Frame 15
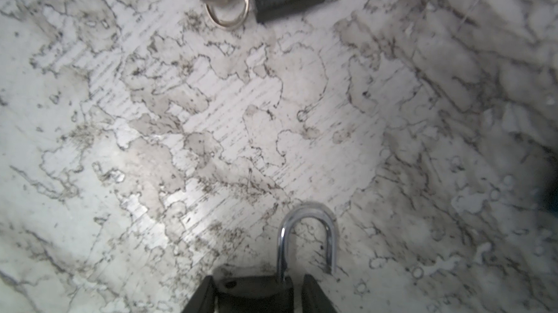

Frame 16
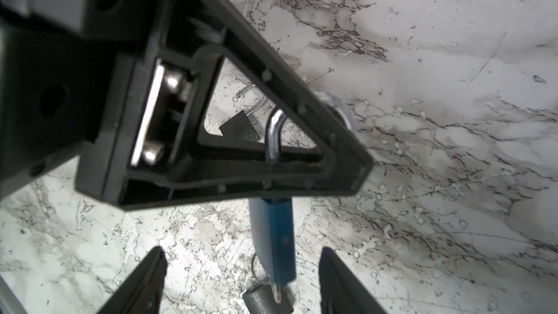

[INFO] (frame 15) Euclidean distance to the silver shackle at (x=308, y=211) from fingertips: 39 mm
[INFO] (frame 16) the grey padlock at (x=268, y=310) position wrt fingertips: Right by 21 mm, down by 120 mm, forward by 46 mm
